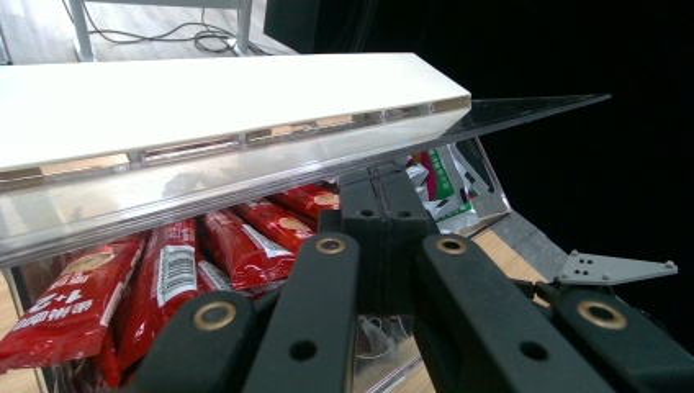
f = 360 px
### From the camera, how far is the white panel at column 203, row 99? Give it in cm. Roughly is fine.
I'd estimate 17 centimeters.

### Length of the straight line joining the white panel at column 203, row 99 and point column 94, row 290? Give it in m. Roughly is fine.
That's roughly 0.10 meters.

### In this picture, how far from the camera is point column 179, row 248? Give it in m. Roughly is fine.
About 0.13 meters.

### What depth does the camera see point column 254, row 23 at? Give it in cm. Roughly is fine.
Maybe 228 centimeters.

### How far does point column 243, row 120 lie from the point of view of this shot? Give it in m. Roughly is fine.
Depth: 0.16 meters.

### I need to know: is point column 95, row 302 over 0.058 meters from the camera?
Yes.

